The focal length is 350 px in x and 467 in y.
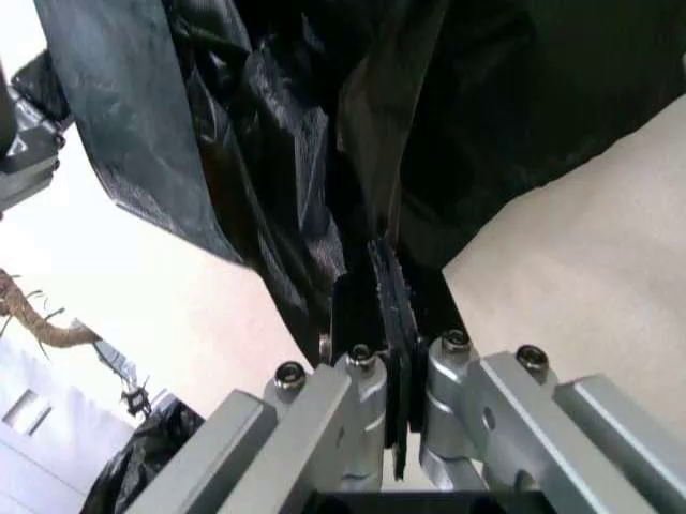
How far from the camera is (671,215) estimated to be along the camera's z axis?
0.248 m

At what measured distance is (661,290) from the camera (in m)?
0.275

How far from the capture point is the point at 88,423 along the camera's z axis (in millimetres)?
971

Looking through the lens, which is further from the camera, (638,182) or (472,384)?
(638,182)

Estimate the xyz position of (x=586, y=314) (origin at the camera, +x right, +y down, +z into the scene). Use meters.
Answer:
(0.218, 0.036, 0.303)

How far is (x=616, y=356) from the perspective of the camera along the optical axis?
0.314m

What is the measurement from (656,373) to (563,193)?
0.174 metres

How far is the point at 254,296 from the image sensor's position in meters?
0.403

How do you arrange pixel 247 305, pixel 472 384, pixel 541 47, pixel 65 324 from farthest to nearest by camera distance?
pixel 65 324 → pixel 247 305 → pixel 541 47 → pixel 472 384

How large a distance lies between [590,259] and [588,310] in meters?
0.042

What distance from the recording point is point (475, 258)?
0.305 meters

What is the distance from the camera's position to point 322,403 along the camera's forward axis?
0.073 metres

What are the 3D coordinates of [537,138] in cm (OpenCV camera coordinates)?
(13.3, -6.1, 23.1)

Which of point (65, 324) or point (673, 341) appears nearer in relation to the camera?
point (673, 341)

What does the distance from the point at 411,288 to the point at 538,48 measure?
0.520ft

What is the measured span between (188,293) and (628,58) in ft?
1.450

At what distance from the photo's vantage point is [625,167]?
0.241 meters

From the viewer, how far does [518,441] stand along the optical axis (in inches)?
2.71

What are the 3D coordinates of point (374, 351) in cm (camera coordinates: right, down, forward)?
(0.9, 1.8, 9.3)

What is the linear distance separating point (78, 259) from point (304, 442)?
51.6cm

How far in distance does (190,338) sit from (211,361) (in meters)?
0.038

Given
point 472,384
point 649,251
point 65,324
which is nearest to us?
point 472,384

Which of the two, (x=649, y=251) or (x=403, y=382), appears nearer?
(x=403, y=382)
